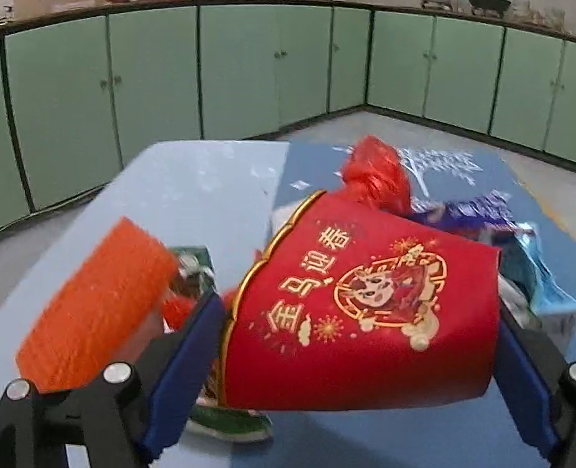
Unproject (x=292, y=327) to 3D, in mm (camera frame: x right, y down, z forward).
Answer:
(1, 27, 109)

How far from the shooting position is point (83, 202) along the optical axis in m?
1.46

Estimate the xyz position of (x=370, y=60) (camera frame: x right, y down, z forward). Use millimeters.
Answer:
(550, -1214, 2427)

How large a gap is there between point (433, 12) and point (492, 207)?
7.472 feet

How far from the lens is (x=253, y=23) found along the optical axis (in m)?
1.67

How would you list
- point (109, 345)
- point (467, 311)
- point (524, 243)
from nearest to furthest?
1. point (467, 311)
2. point (109, 345)
3. point (524, 243)

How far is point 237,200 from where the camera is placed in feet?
1.35

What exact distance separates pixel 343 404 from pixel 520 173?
2.03 metres

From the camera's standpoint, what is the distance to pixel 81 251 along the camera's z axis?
1.098 feet

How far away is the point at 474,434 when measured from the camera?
0.571 feet

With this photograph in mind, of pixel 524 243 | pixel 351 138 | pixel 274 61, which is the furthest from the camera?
pixel 351 138

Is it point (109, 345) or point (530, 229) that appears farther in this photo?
point (530, 229)

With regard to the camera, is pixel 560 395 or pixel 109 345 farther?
pixel 109 345

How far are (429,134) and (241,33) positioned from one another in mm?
1310

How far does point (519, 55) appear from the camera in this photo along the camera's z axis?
5.568 ft

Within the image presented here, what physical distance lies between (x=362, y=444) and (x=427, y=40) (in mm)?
2460

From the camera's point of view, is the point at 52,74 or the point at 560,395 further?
the point at 52,74

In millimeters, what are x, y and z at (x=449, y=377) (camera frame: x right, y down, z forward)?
(44, 42, 96)

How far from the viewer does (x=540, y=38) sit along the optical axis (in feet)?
5.12

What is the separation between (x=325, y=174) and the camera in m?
0.46

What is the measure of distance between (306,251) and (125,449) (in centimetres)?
8.5

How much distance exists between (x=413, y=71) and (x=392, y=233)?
8.164 feet

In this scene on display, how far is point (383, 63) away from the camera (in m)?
2.37
